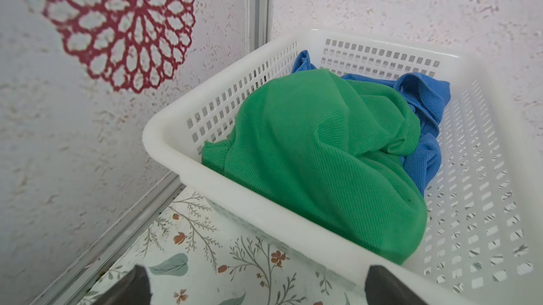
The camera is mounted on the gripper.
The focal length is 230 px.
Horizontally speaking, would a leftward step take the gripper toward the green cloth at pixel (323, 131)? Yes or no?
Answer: no
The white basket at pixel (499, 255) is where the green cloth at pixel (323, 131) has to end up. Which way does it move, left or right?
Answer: right
